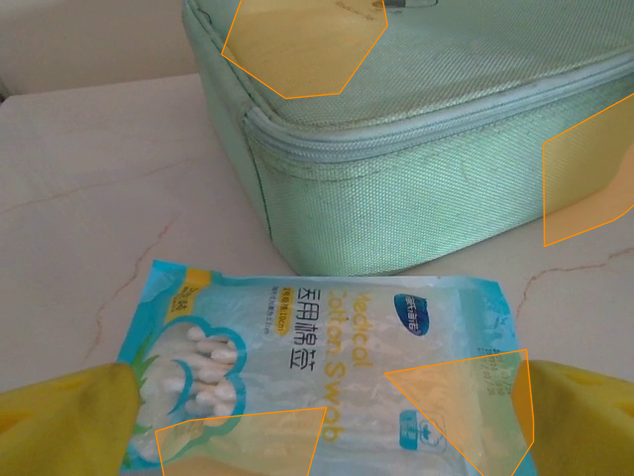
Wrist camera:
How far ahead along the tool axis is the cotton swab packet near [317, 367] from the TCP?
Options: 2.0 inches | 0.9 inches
2.0 inches
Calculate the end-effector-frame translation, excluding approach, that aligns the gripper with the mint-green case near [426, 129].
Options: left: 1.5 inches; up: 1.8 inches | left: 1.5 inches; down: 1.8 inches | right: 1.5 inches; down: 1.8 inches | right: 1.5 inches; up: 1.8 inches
right: 1.5 inches; up: 1.8 inches
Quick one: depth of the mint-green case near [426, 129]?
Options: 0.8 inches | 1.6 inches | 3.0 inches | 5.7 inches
5.7 inches
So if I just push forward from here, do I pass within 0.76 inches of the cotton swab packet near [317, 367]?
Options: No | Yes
No
